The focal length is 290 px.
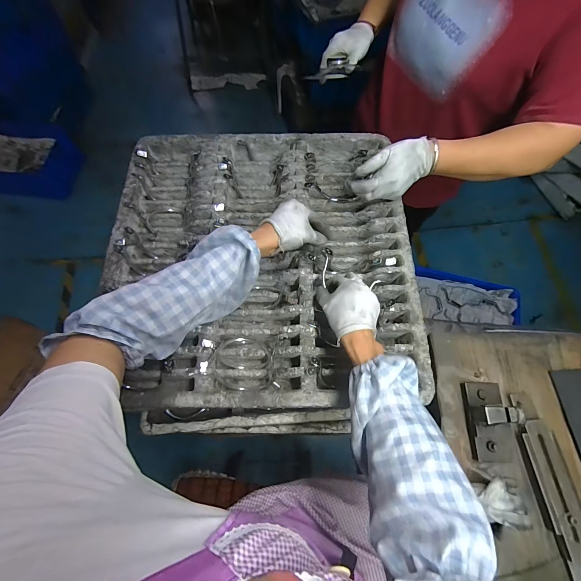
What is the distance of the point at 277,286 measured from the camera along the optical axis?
0.565m

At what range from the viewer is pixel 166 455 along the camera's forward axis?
105.1cm

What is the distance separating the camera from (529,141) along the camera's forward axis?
47.1cm

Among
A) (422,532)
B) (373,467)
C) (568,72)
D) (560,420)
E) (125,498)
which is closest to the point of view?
(125,498)

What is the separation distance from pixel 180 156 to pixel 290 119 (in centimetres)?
128.6

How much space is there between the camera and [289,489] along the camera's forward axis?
552mm

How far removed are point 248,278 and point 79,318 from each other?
195 mm

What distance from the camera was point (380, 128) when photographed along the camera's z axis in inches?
27.32

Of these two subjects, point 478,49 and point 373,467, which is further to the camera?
point 478,49

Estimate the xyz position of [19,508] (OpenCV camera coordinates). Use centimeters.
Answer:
(-15.0, 12.1, 16.3)

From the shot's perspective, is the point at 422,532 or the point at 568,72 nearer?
the point at 422,532

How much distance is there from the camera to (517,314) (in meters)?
1.271

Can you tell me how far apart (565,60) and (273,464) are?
1.415 meters

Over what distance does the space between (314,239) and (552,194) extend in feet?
6.317

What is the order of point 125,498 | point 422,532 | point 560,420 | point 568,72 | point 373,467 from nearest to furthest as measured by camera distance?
point 125,498 → point 422,532 → point 373,467 → point 568,72 → point 560,420

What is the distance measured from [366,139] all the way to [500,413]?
576mm

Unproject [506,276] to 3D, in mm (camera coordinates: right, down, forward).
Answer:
(1163, -76, 1583)

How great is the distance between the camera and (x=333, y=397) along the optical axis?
1.418 ft

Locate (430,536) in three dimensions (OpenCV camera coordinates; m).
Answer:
(0.130, 0.228, 0.273)

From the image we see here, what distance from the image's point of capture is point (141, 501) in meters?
0.225

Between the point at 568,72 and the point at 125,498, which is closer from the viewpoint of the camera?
the point at 125,498

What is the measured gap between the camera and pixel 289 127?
1776 millimetres

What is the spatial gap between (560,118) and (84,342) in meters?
0.743
